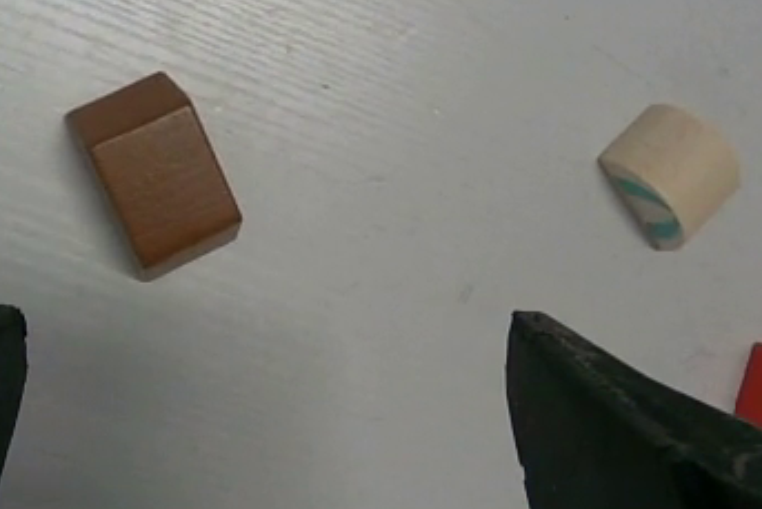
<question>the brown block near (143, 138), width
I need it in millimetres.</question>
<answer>Around 29 mm.</answer>
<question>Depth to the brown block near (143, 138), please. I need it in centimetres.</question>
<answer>Around 22.2 cm.</answer>
